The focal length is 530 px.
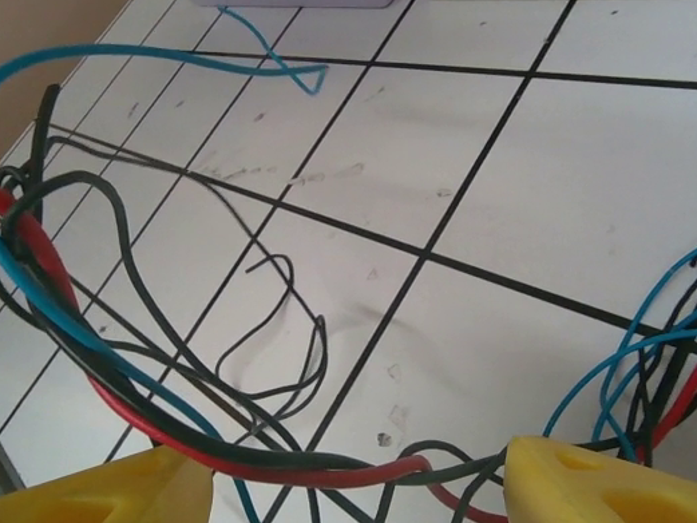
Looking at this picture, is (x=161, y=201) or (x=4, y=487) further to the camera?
(x=161, y=201)

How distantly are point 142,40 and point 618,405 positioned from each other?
0.51m

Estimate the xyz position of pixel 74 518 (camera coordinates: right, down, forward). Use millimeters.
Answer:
(-38, 35, 71)

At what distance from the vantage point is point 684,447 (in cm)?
14.8

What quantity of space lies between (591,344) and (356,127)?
6.65 inches

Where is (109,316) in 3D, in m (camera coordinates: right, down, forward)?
(-0.144, 0.033, 0.316)

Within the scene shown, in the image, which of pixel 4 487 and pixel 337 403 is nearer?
pixel 337 403

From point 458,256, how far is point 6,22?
0.60 m

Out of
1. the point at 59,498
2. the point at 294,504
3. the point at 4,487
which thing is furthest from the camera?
the point at 4,487

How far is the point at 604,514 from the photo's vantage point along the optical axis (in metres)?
0.06

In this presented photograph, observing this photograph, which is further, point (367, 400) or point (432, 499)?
point (367, 400)

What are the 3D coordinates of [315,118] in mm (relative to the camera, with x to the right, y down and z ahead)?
(-19, -83, 309)

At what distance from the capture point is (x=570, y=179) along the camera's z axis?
208 mm

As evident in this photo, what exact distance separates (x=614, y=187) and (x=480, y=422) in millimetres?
100

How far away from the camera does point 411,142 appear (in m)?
0.26

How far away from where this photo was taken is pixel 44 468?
10.92 inches

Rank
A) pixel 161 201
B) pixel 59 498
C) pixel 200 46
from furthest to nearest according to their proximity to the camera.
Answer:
1. pixel 200 46
2. pixel 161 201
3. pixel 59 498

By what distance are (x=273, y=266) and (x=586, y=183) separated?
14.7 centimetres

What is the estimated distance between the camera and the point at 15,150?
0.53 meters

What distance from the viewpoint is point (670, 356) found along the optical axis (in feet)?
0.53

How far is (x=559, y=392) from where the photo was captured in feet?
0.56

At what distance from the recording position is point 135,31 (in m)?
0.52

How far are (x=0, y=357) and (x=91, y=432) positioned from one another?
0.433 ft
